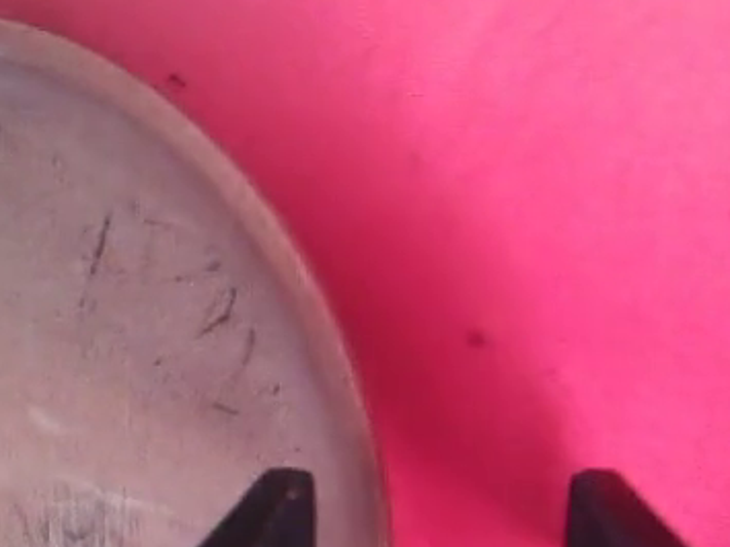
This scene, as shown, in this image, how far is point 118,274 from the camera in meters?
0.152

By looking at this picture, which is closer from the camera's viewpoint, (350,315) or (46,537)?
(350,315)

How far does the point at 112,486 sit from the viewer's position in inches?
6.22

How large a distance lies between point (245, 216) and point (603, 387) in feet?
0.174

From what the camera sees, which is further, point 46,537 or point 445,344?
point 46,537

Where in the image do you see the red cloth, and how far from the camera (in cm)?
(708, 118), 11.8 cm

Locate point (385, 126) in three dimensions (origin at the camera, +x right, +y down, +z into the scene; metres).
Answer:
(0.003, -0.020, 0.137)

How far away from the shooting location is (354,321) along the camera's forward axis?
0.142 metres

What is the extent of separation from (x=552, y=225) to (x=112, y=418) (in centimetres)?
7.3

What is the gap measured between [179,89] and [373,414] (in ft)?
0.181

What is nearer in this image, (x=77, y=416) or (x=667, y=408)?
(x=667, y=408)

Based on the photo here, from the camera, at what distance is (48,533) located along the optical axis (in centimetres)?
16.4

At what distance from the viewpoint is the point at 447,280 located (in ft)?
0.444

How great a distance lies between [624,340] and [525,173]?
0.025 metres

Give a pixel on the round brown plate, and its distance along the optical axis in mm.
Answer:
[11,406], 165 mm

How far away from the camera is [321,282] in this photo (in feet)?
0.462

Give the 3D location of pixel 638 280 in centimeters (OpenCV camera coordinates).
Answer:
(3.4, 0.1, 12.4)

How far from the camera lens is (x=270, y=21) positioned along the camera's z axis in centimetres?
14.4

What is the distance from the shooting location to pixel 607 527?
99mm
